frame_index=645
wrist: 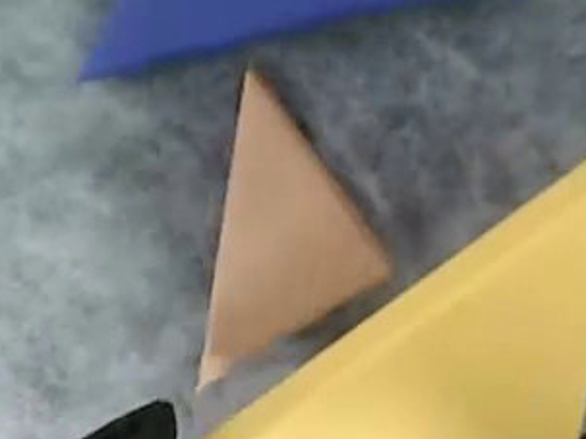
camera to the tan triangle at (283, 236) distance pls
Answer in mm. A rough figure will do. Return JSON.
{"answer_mm": 126}
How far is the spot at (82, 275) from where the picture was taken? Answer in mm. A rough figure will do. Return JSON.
{"answer_mm": 138}
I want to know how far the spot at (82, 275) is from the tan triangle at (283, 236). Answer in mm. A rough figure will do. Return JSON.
{"answer_mm": 35}
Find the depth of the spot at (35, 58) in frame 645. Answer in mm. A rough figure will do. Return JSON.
{"answer_mm": 129}
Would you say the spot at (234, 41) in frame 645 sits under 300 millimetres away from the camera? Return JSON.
{"answer": true}
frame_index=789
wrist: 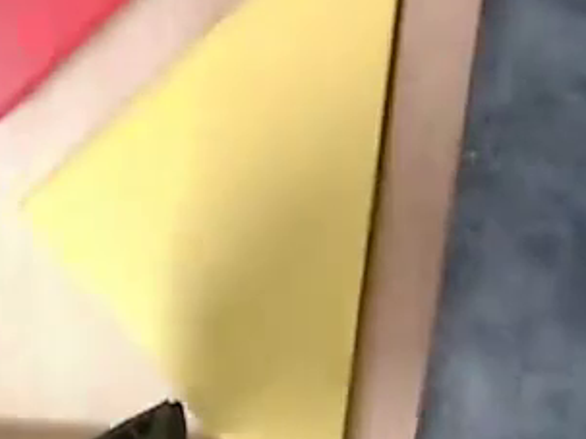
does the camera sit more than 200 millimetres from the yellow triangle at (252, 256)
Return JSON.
{"answer": false}
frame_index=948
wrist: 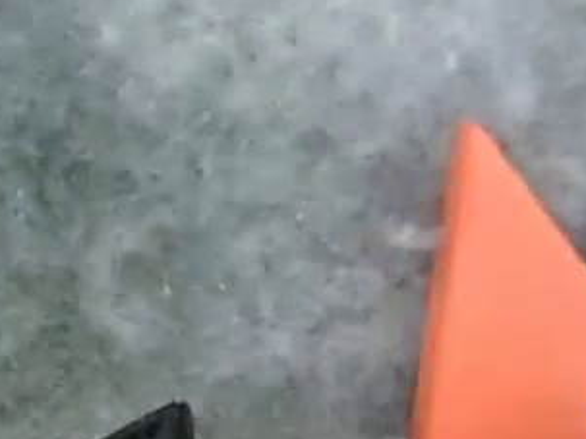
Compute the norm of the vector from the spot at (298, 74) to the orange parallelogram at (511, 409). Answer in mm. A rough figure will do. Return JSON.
{"answer_mm": 56}
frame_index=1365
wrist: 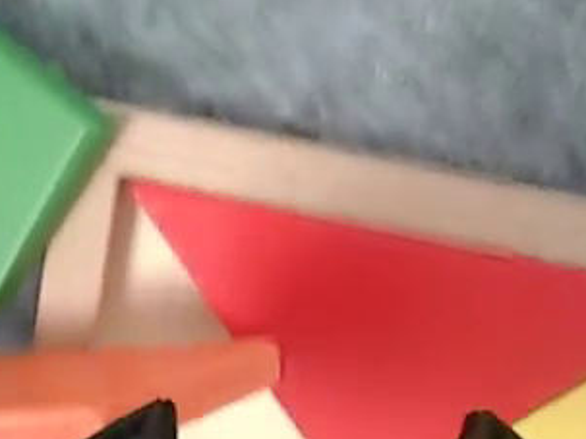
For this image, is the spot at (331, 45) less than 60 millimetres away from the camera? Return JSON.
{"answer": false}
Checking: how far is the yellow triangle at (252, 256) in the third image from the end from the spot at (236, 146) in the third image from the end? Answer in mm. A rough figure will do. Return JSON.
{"answer_mm": 16}
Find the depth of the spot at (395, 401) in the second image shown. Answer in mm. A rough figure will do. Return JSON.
{"answer_mm": 132}
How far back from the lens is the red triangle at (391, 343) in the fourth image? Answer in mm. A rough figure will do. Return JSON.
{"answer_mm": 147}
